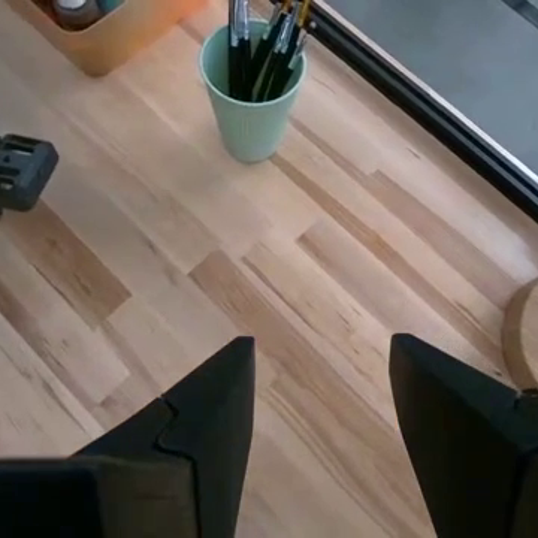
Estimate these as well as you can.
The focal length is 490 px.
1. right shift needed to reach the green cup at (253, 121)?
No.
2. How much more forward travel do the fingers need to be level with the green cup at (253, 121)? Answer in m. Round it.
Approx. 0.31 m.
